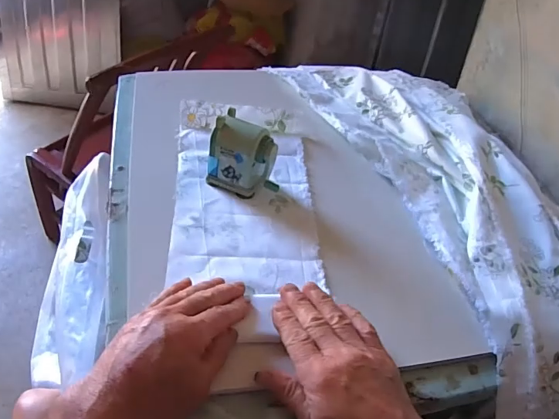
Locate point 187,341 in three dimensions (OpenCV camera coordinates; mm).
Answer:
(-66, 94, 328)

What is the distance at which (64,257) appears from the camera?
57.4 centimetres

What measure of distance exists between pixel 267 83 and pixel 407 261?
407 mm

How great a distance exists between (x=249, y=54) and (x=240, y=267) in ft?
5.342

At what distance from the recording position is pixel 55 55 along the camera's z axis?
1.646 metres

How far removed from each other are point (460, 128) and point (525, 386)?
0.364 meters

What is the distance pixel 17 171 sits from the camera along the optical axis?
4.906 feet

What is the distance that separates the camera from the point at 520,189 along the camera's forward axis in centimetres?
54.2

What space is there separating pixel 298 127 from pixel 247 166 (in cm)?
17.6

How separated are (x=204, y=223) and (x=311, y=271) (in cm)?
12.4

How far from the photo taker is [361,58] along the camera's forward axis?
1.820 m

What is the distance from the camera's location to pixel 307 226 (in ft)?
1.684

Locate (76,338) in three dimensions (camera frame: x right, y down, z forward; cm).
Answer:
(-22.7, 13.7, 47.9)

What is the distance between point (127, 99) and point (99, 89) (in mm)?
171

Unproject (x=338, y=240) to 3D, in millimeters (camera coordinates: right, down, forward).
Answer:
(63, 33, 508)

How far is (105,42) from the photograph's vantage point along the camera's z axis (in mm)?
1582

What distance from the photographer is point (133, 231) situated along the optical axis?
0.479 m

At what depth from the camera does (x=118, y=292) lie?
42.2 centimetres
